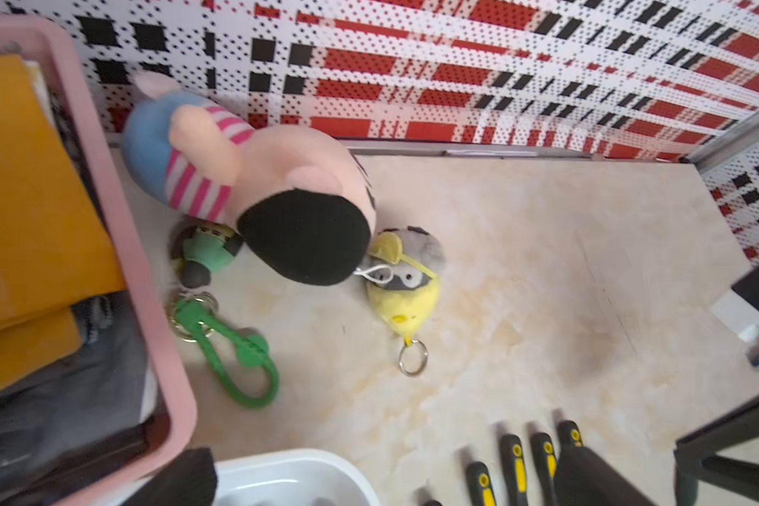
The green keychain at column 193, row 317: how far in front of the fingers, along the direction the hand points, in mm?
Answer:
151 millimeters.
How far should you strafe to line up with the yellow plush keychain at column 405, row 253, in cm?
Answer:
Right: 1.8 centimeters.
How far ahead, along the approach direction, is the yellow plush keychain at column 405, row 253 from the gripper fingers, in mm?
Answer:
201 millimeters.
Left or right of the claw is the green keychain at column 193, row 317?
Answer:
Left.
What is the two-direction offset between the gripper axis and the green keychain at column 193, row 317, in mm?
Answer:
Left: 132 millimeters, down: 64 millimeters.
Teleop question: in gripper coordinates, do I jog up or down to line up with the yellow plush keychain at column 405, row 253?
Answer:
Down.
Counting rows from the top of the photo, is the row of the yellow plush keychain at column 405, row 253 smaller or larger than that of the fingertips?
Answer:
Smaller.
